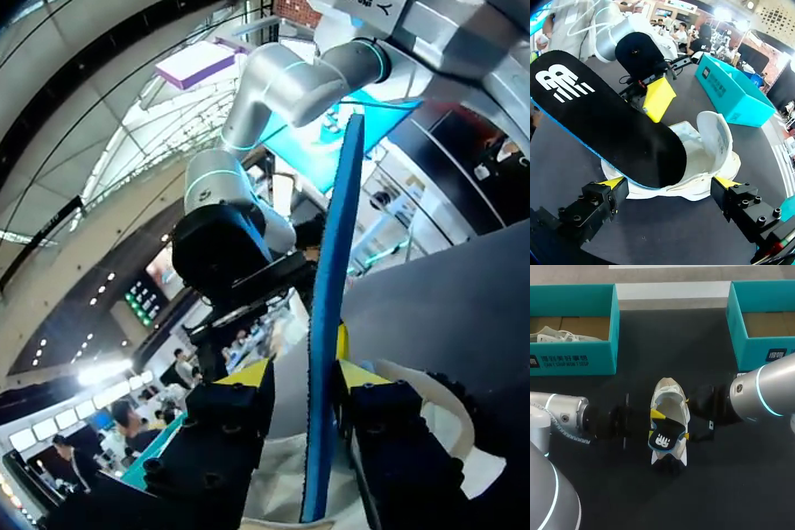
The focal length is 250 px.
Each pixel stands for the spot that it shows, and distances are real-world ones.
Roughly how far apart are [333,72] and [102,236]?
255.94 inches

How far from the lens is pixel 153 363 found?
6.397 m

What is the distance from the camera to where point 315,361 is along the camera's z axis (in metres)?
0.101

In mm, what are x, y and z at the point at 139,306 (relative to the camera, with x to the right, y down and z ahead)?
(-3864, 1200, 6741)

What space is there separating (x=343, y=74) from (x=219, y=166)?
1.009ft

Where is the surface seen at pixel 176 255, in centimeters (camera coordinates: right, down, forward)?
(-7.0, -0.7, 18.5)

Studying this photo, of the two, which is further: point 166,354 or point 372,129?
point 166,354

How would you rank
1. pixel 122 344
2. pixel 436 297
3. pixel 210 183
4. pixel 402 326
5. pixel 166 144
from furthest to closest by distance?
pixel 122 344
pixel 166 144
pixel 402 326
pixel 436 297
pixel 210 183

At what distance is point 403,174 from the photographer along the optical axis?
256.6 centimetres

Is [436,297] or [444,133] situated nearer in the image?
[436,297]

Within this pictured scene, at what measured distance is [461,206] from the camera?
1.397 metres

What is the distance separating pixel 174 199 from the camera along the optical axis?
19.953ft

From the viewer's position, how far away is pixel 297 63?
337mm

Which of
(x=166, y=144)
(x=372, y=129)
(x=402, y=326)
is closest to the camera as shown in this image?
(x=402, y=326)

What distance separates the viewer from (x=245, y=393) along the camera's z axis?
82 millimetres

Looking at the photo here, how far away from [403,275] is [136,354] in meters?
7.698

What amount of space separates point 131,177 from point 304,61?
6404mm

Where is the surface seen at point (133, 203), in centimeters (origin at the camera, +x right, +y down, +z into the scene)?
(-335.1, -151.2, 542.9)

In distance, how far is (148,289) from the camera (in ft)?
22.492

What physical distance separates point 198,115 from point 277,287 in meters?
6.212

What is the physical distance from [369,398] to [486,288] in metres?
0.281

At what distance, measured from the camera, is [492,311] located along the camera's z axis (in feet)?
0.588

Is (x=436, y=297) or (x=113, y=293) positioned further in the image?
(x=113, y=293)
